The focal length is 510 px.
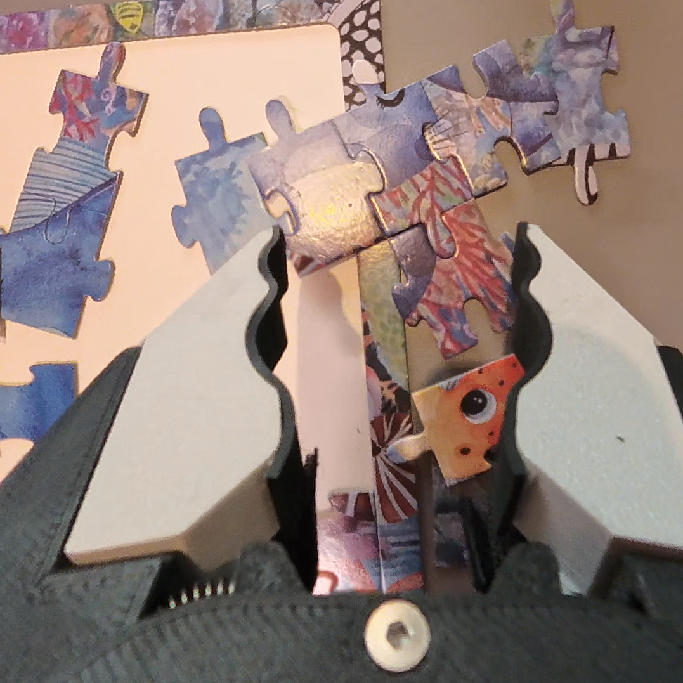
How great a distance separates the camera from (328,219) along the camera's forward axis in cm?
18.2

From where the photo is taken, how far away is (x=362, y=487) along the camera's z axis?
0.188 m

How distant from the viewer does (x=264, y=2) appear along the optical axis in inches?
7.05

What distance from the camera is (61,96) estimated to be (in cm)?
19.5

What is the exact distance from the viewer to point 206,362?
0.091 m

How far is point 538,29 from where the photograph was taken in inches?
6.45

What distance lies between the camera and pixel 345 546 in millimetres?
191

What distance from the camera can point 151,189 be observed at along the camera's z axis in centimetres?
19.2

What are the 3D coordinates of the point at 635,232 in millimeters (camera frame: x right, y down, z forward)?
(104, -39, 165)

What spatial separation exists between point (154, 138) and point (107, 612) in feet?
0.562

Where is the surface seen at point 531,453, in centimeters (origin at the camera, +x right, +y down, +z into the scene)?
(2.7, 1.5, 7.1)

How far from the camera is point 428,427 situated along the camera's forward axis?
0.181m

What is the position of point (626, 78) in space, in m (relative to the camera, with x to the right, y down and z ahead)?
(0.102, -0.093, 0.161)
